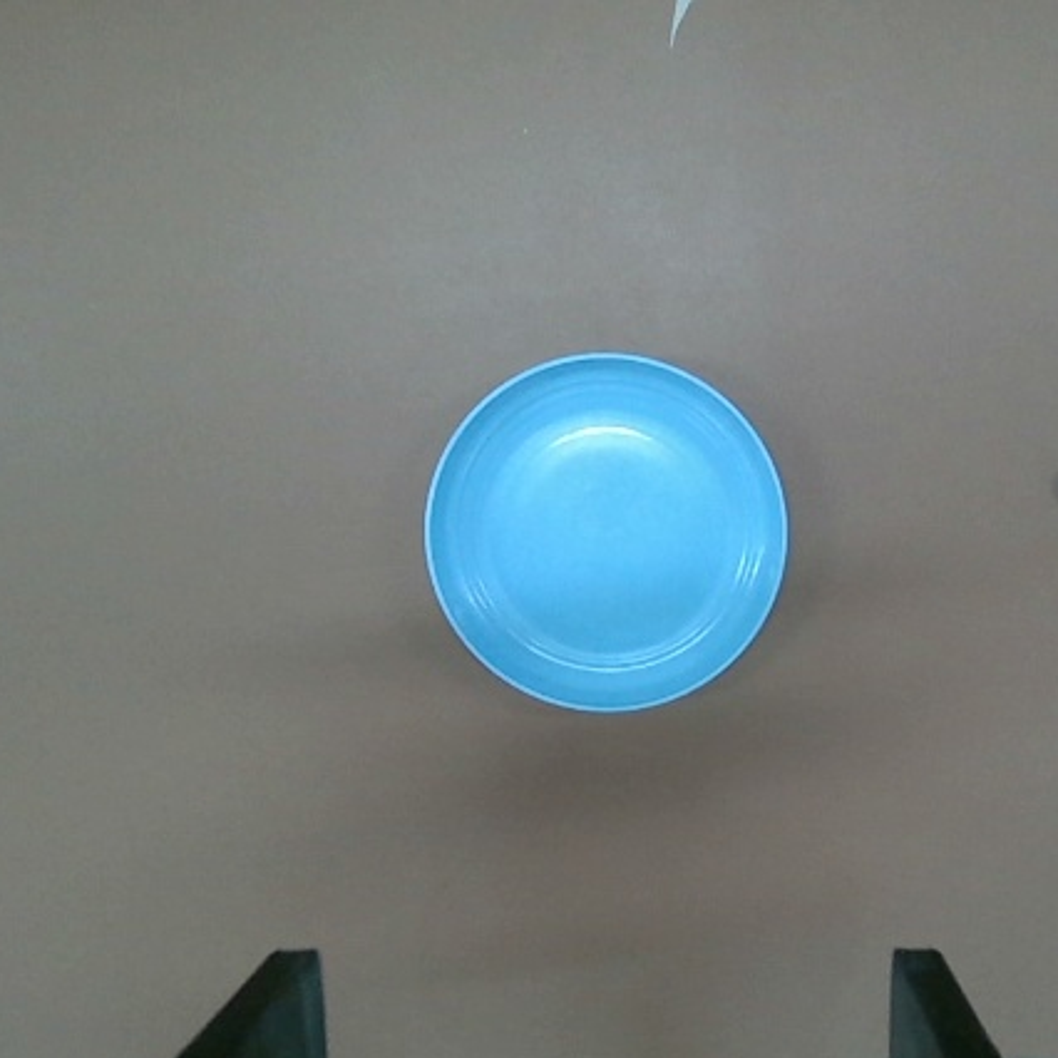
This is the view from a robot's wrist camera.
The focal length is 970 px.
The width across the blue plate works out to 20 cm.
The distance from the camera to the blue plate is 54 cm.
